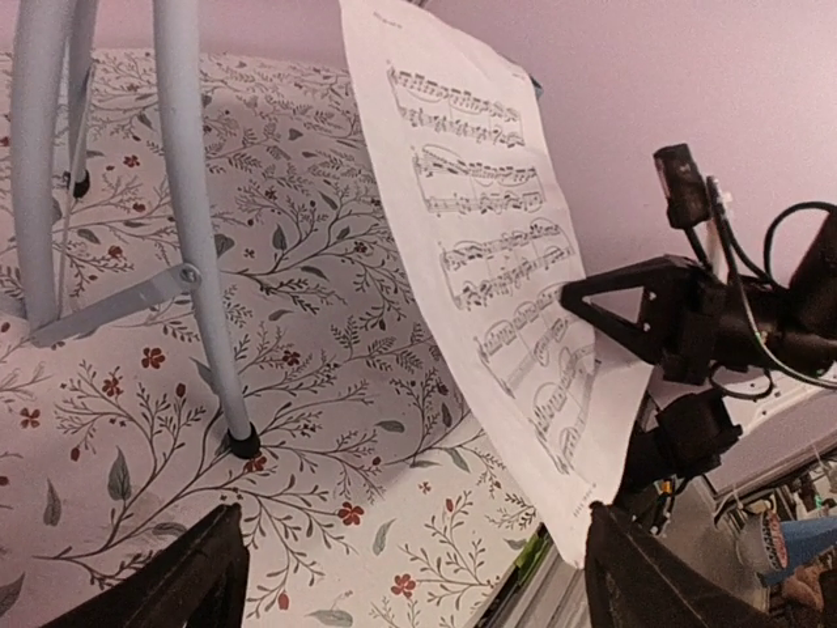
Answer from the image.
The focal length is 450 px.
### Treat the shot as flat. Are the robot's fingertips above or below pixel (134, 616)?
above

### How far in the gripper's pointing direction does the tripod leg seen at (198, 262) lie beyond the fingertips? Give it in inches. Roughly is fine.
roughly 3 in

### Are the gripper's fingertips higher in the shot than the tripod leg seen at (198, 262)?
no

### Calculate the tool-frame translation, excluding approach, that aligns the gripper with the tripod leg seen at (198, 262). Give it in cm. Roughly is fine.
8 cm left and 4 cm up

